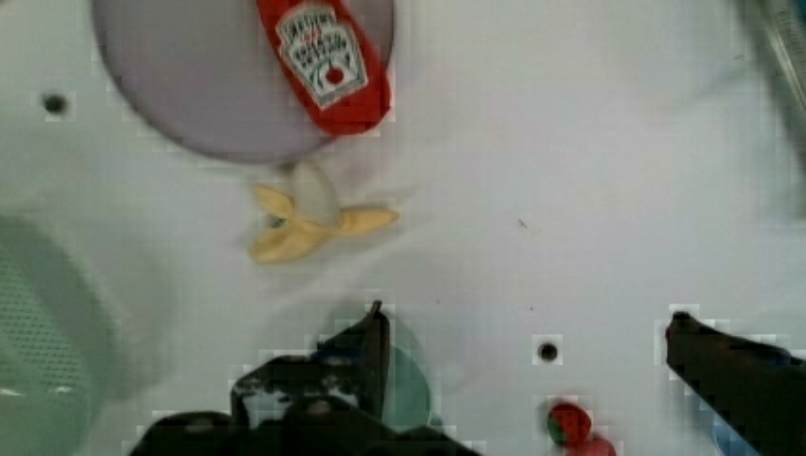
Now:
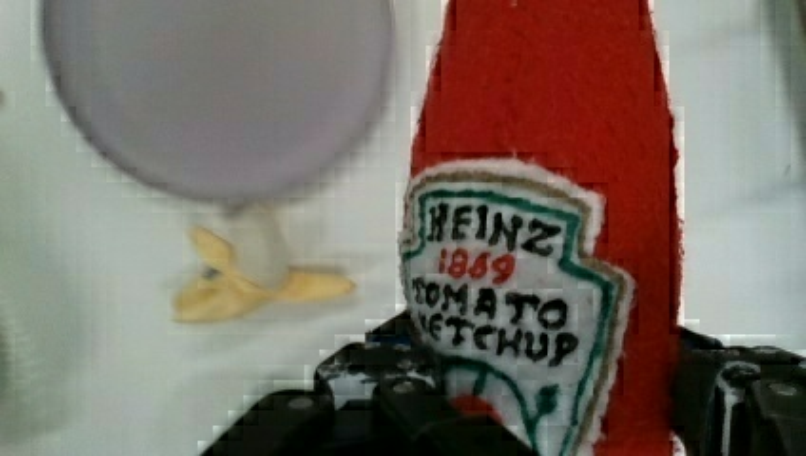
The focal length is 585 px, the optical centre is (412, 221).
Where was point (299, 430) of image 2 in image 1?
on the gripper
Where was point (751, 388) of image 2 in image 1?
on the gripper
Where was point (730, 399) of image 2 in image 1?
on the gripper
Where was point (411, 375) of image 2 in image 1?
on the gripper
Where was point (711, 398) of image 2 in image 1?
on the gripper
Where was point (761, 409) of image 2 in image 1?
on the gripper
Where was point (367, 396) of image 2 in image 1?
on the gripper
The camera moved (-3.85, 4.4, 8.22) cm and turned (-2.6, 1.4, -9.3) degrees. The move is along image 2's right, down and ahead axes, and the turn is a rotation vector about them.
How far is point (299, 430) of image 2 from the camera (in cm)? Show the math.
Match in image 1: it moves with the camera, so can't triangulate
Estimated depth: about 9.5 cm
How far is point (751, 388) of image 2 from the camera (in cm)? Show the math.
Match in image 1: it moves with the camera, so can't triangulate
Estimated depth: about 11.2 cm
